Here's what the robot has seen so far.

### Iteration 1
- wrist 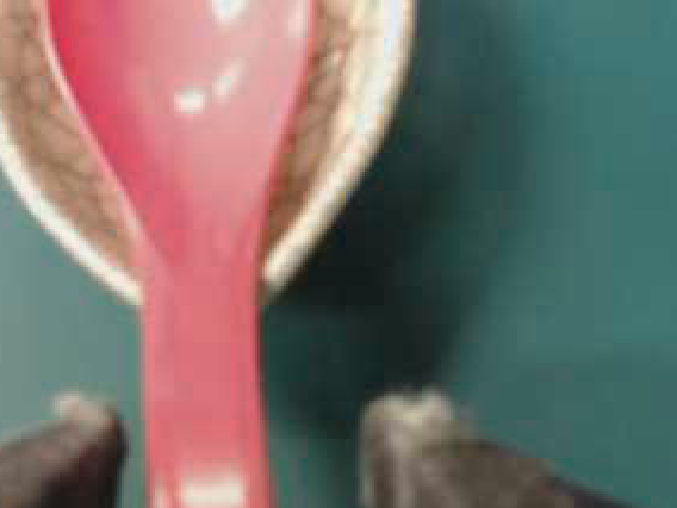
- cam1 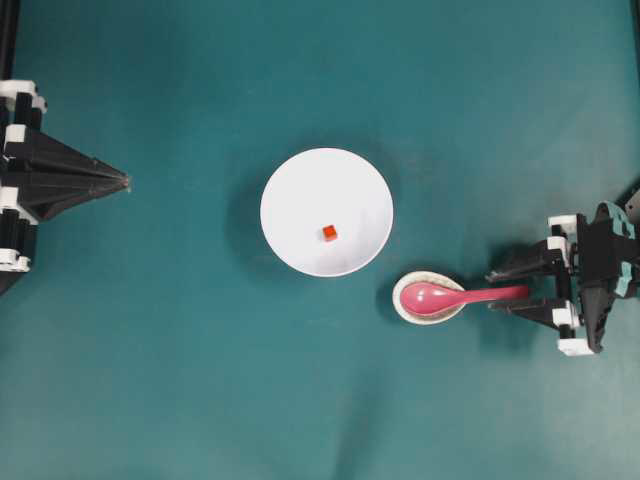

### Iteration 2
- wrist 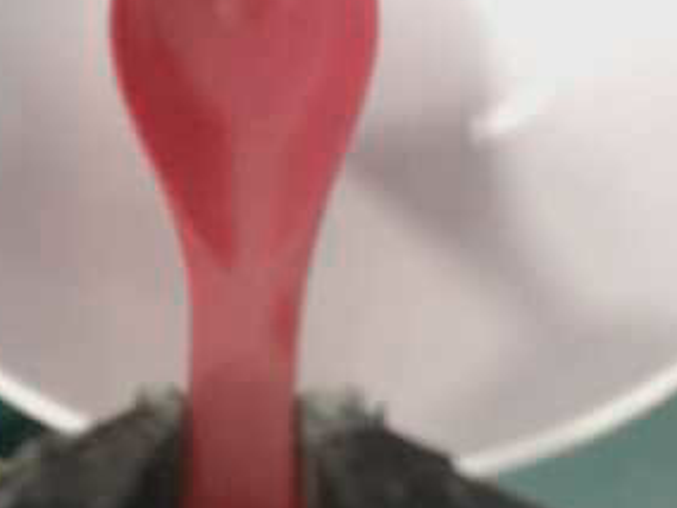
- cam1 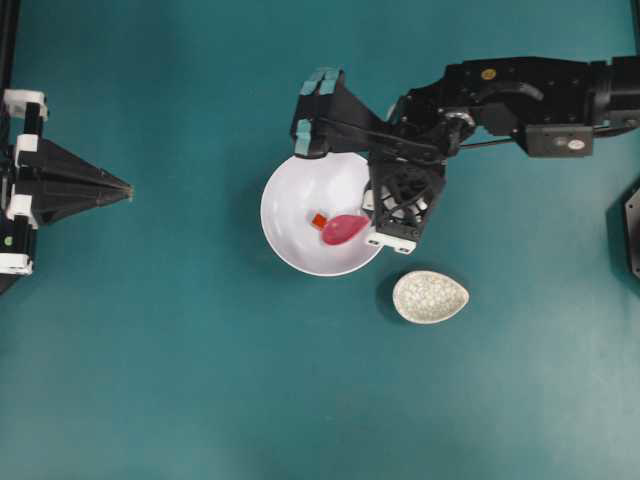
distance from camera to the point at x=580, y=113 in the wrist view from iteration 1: 9.2 inches
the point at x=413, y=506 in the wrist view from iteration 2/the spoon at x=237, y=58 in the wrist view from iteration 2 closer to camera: the point at x=413, y=506 in the wrist view from iteration 2
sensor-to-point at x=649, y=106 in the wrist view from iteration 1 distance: 9.2 inches
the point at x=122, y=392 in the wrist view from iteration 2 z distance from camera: 8.4 inches
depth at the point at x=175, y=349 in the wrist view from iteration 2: 8.7 inches
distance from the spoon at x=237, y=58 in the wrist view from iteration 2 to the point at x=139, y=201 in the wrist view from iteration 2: 2.8 inches
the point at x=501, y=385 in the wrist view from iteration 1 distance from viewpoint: 8.2 inches
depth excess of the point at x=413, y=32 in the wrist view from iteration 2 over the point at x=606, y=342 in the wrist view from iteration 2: 1.5 inches
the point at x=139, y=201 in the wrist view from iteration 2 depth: 9.4 inches
